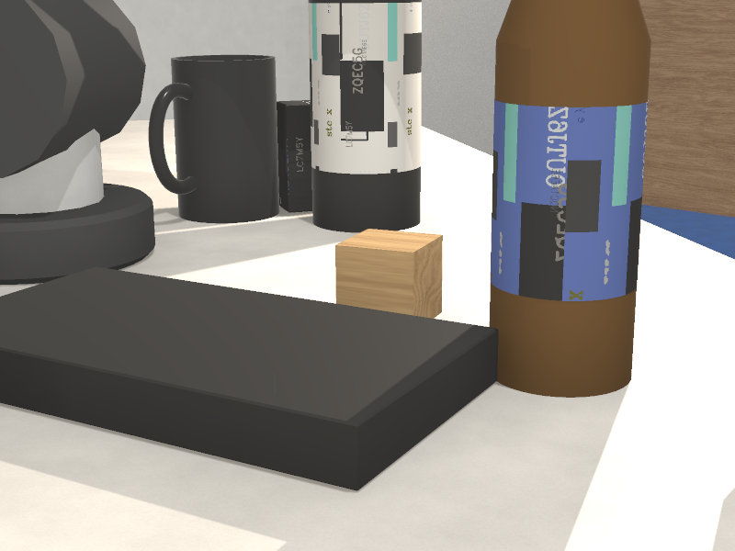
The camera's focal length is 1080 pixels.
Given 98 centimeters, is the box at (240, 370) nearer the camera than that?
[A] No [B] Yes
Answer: B
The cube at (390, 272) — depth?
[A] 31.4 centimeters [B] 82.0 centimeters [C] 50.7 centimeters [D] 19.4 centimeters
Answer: C
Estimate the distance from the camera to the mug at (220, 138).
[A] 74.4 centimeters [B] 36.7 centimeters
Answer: A
